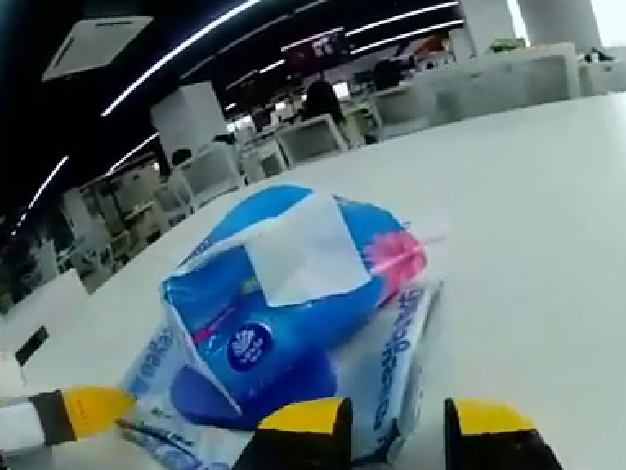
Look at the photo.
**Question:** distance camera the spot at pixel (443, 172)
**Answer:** I'd say 402 millimetres.

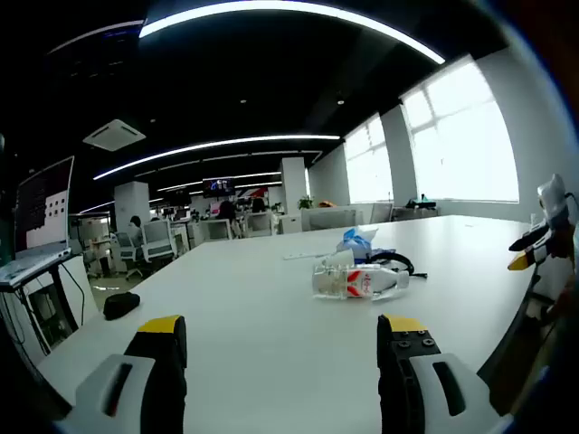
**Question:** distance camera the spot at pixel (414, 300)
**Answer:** I'd say 261 millimetres.

